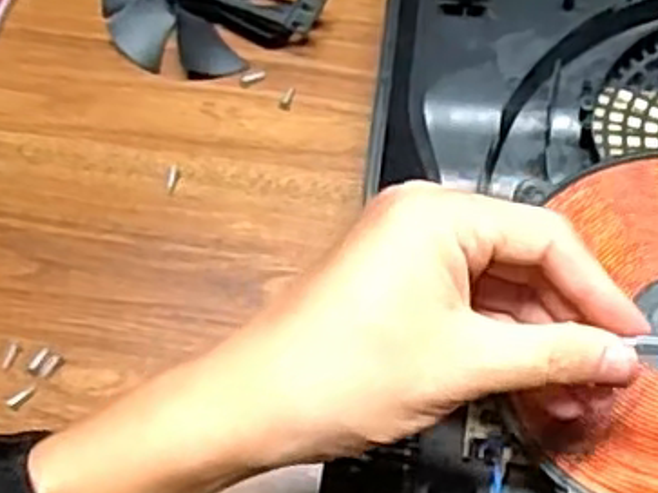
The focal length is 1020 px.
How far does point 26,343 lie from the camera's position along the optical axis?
496mm

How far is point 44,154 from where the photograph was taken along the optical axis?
0.528 meters

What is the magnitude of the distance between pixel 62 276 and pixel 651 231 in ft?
0.900

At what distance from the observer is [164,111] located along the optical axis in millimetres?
532

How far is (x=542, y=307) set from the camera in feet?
1.107

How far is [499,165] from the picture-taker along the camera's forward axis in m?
0.469

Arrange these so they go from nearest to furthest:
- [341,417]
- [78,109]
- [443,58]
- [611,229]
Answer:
[341,417], [611,229], [443,58], [78,109]

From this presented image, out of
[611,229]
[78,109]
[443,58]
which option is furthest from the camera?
[78,109]

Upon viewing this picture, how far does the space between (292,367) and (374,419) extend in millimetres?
28

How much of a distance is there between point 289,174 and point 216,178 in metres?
0.035

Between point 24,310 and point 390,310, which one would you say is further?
point 24,310

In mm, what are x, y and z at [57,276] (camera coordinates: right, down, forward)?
(-125, 14, 504)

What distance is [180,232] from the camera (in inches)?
19.94

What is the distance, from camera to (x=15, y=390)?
0.487 meters

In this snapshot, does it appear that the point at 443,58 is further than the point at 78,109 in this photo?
No

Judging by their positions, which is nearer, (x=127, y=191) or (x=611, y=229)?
(x=611, y=229)

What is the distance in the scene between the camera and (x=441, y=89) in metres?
0.479

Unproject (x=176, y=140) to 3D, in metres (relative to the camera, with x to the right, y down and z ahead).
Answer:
(-0.074, -0.053, 0.525)

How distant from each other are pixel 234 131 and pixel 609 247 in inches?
8.10

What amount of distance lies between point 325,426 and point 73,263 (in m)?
0.241

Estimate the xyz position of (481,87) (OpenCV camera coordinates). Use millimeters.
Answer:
(73, -76, 478)

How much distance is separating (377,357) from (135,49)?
0.300m

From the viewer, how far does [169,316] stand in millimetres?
500
